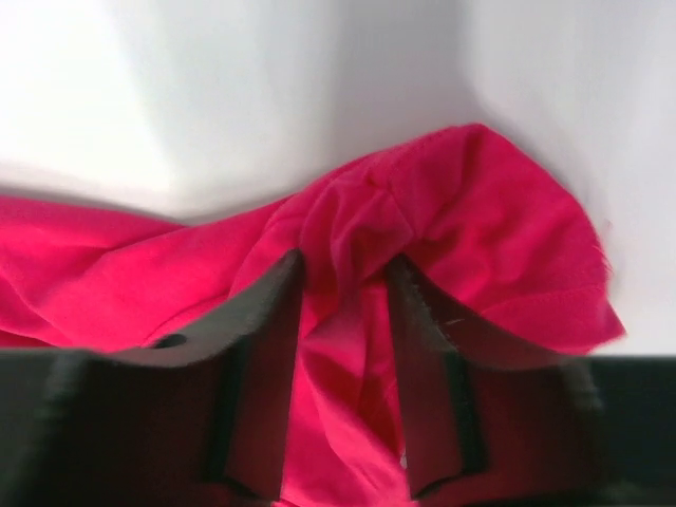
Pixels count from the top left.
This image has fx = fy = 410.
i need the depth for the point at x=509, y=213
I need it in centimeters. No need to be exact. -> About 13cm.
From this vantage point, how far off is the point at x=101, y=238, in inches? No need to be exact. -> About 7in.
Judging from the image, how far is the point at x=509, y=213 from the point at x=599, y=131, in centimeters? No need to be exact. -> About 3cm.
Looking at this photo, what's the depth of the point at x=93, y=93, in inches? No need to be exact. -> About 6in.
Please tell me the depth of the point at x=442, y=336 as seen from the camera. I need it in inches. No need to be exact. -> About 3in.
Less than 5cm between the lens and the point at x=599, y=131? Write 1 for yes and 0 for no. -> 0
